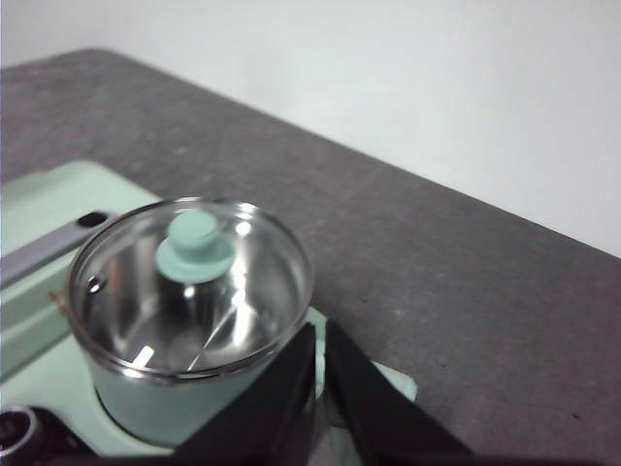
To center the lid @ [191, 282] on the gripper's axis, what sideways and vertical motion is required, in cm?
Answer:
Left: 8.0 centimeters; down: 5.7 centimeters.
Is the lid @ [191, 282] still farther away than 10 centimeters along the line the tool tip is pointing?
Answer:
Yes.
